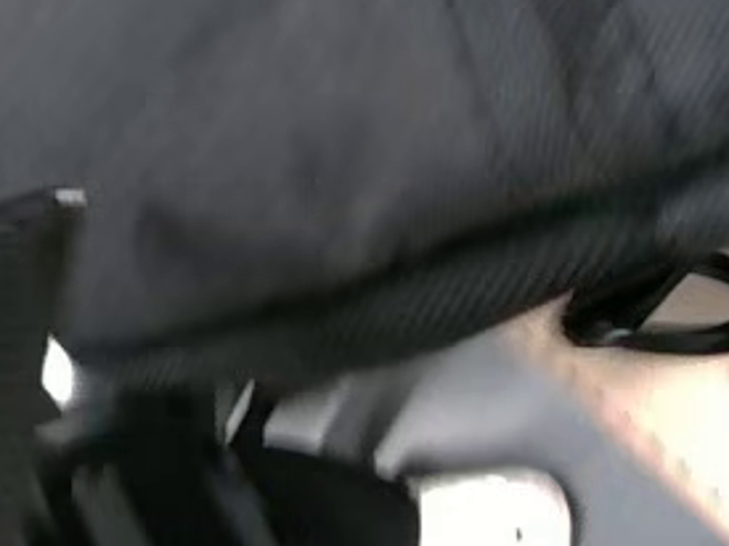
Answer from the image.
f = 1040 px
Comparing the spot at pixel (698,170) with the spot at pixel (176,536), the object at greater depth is the spot at pixel (176,536).
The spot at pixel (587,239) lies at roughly 9.2 centimeters from the camera.
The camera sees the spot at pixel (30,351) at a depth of 9.2 centimeters.
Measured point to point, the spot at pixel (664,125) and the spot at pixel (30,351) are 5.9 centimeters apart.
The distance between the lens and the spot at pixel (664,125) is 8.8 centimeters.
